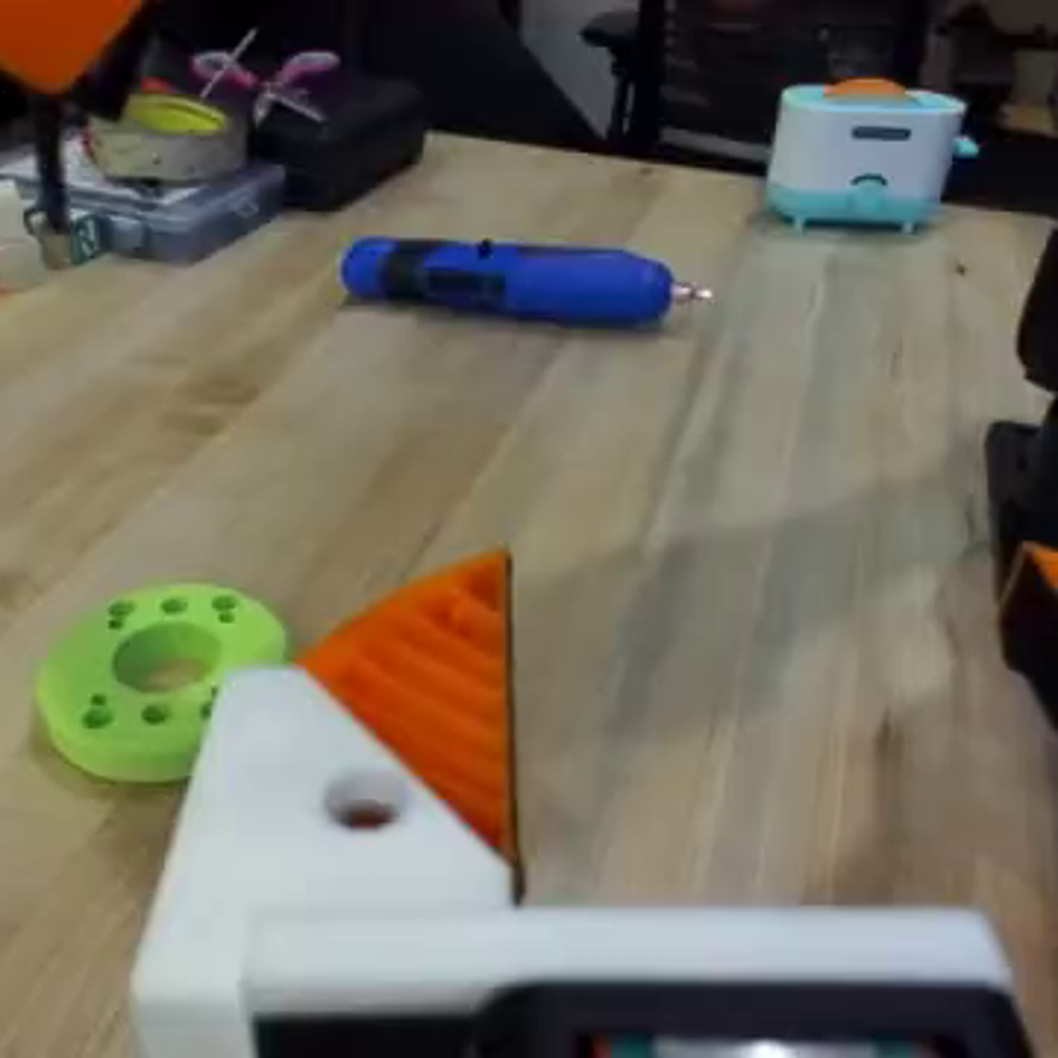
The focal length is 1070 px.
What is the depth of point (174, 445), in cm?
53.5
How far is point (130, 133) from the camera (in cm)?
71.3
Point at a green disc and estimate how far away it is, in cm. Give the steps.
Position in the image: (127, 677)
Opposite edges: (77, 763), (224, 587)
Apparent span = √((224 − 77)² + (763 − 587)²) = 229 px
Real span ≈ 8.7 cm
Depth = focal length × real span ÷ apparent span = 1070 × 8.7 ÷ 229 = 40.7 cm
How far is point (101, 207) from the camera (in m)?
0.709
